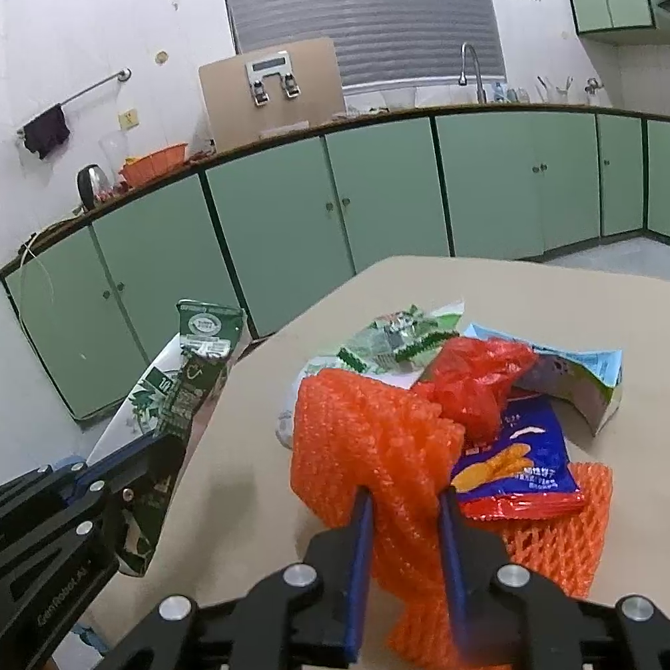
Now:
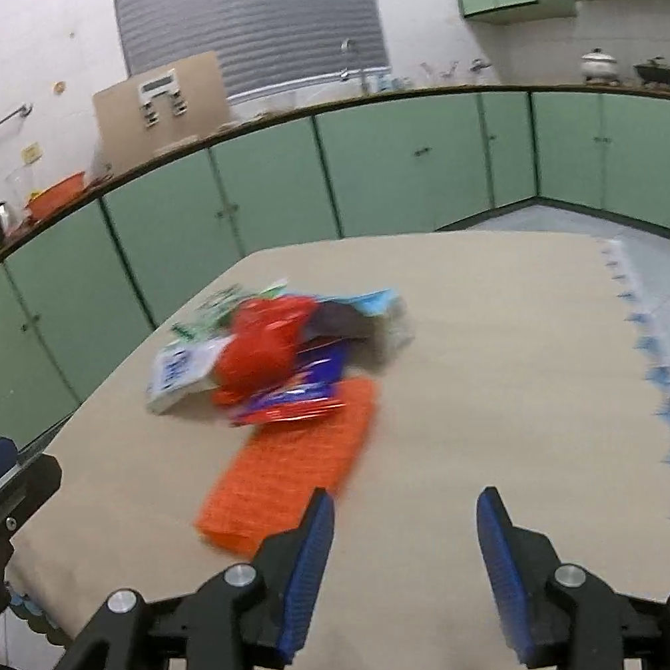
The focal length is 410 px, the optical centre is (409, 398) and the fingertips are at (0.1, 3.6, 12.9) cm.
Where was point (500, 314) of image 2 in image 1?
out of view
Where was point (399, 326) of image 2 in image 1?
[616, 394]
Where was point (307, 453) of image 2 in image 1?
[549, 565]
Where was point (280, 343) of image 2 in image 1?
[493, 403]
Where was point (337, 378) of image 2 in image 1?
[566, 461]
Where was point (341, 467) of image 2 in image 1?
[586, 586]
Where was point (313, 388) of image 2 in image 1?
[545, 475]
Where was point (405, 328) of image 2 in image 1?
[617, 396]
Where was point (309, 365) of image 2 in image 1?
[519, 433]
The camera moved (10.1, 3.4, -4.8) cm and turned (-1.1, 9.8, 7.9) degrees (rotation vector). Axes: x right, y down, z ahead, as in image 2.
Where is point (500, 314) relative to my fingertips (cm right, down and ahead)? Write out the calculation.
In image 1: out of view, so can't triangulate
Depth: about 34.0 cm
Right of the camera: about 7.8 cm
Down from the camera: about -7.3 cm
From the fingertips = (right, down, depth) - fingertips = (7.8, -7.3, 34.0) - (0.1, 3.6, 12.9) = (7.7, -10.9, 21.1) cm
Between the fingers? no
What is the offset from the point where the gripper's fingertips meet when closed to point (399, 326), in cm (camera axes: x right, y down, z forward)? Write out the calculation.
In image 1: (616, 394)
Lens distortion: too large to triangulate
Depth: about 31.7 cm
Right of the camera: about -0.7 cm
Down from the camera: about -5.7 cm
From the fingertips = (right, down, depth) - fingertips = (-0.7, -5.7, 31.7) - (0.1, 3.6, 12.9) = (-0.8, -9.3, 18.8) cm
Between the fingers? no
